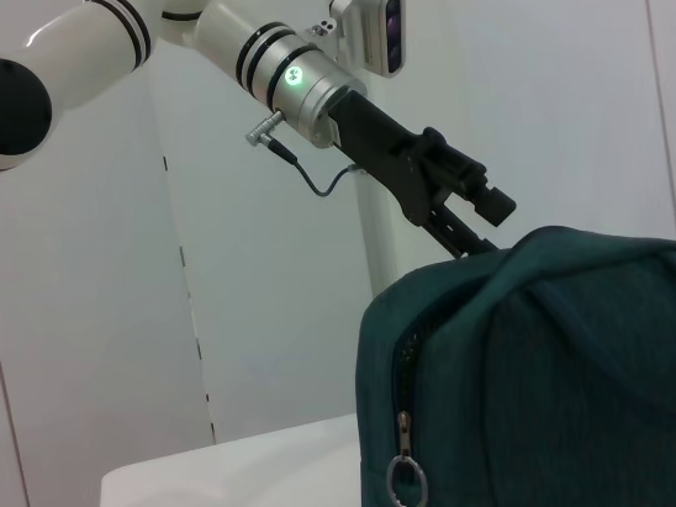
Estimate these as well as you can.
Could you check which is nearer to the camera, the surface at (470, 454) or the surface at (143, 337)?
the surface at (470, 454)
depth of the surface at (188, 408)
1.57 m
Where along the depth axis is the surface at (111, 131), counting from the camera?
1.49 m
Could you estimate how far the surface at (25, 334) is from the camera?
1.50 m
